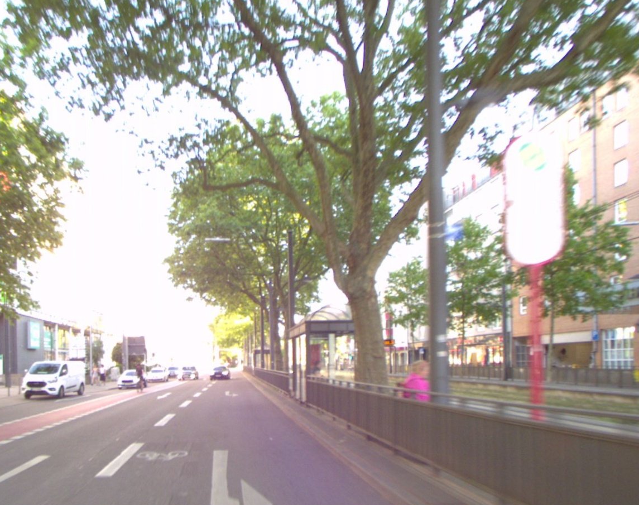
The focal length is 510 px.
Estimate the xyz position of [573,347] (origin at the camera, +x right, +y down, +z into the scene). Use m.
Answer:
(22.78, 9.31, 52.44)

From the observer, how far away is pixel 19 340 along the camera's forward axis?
137ft

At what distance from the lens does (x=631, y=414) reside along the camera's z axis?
16.9 m

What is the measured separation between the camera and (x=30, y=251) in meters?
20.5

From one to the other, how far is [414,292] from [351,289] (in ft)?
114

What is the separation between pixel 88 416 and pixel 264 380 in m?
19.5

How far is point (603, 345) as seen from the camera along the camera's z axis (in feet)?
145

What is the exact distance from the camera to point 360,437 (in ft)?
29.3

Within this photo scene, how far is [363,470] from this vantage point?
6.99 metres

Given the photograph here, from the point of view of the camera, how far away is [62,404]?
2056cm

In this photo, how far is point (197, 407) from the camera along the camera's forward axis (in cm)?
1791

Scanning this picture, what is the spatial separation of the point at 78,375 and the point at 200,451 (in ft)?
67.3

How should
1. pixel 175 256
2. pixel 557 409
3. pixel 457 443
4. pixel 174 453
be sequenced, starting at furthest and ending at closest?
pixel 175 256, pixel 557 409, pixel 174 453, pixel 457 443

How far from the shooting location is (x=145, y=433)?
11356mm

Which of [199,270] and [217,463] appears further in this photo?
[199,270]

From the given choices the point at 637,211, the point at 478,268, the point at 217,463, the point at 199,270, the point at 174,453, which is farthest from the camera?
the point at 637,211

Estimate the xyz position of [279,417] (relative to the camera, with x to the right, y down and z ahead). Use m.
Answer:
(-1.21, 4.82, 14.57)

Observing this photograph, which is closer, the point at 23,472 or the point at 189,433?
the point at 23,472

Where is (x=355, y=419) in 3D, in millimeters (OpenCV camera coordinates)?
(627, 3040, 9269)

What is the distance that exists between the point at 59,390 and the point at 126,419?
11.4 m

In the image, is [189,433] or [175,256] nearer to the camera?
[189,433]

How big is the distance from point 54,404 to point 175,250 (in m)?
14.3

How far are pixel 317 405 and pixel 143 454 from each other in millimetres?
5623
